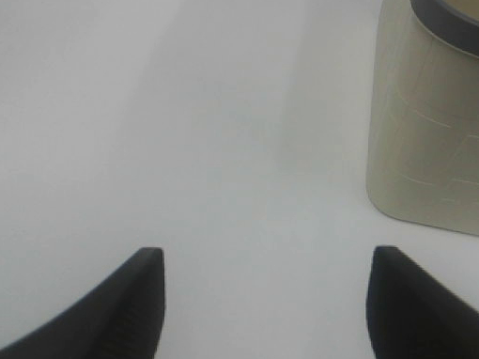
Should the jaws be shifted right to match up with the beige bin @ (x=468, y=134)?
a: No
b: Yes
b
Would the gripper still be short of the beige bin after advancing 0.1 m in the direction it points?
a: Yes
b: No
a
